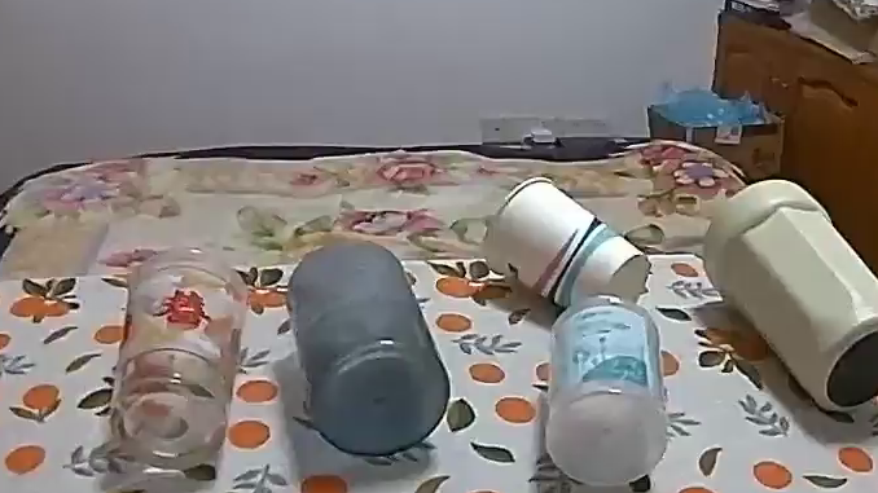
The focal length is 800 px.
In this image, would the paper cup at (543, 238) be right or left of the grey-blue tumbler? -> right
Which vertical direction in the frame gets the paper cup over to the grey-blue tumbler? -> down
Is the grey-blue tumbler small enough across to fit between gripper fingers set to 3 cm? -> no
